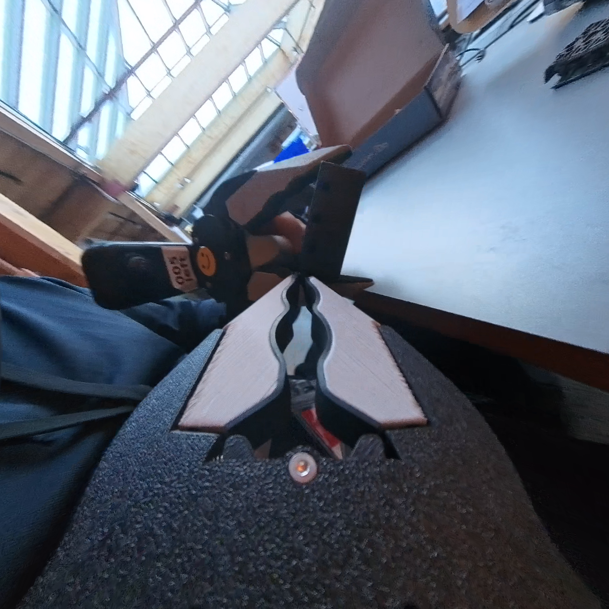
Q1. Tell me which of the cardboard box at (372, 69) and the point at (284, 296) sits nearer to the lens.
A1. Pretty sure it's the point at (284, 296).

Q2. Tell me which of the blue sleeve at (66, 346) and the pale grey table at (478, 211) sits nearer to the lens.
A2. Pretty sure it's the pale grey table.

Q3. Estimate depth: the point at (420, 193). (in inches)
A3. That's 11.1 in.

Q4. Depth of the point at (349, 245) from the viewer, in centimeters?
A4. I'd estimate 34.1 cm.

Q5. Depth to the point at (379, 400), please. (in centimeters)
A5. 7.0 cm or so.

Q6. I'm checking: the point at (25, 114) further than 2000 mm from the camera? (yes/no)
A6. Yes.

